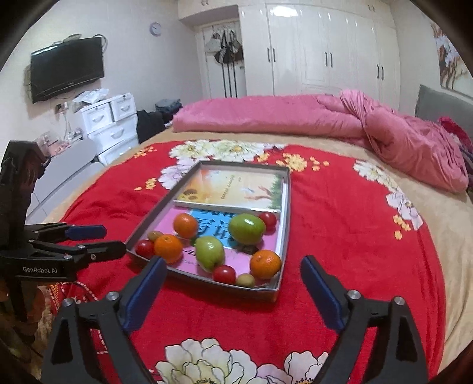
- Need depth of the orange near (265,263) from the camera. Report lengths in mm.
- 202 millimetres
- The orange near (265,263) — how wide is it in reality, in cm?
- 3.8 centimetres
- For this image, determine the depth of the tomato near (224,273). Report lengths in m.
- 0.201 metres
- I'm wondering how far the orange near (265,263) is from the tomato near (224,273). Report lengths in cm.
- 4.9 centimetres
